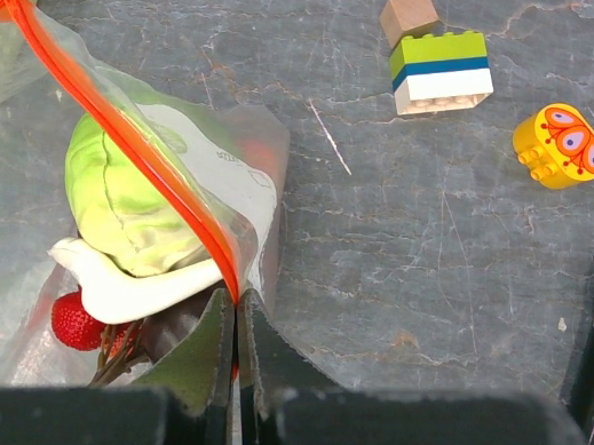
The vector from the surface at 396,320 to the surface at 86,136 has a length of 26.3 cm.
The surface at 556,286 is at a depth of 40.5 cm.
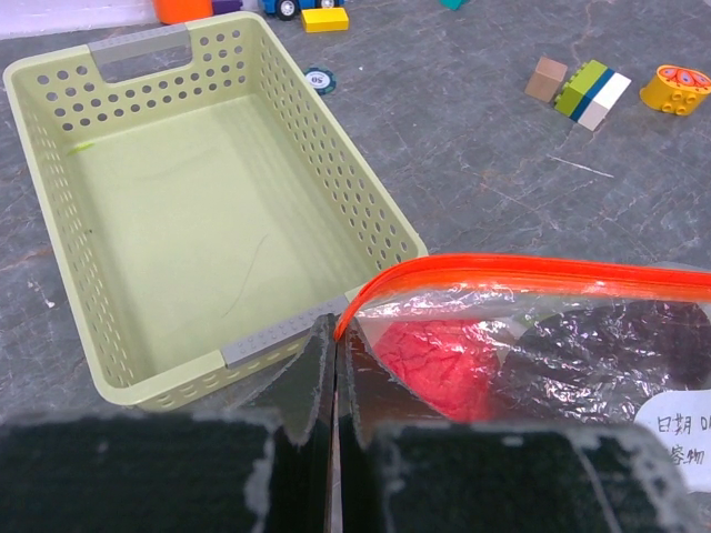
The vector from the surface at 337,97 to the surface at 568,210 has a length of 25.5 cm.
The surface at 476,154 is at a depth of 47.9 cm.
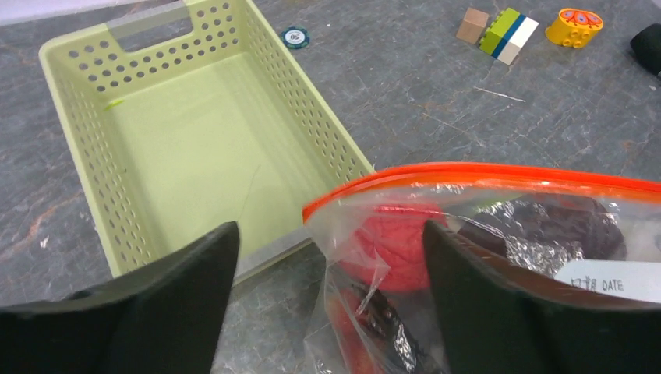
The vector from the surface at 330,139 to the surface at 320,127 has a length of 1.9 cm.
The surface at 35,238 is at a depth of 32.1 cm.
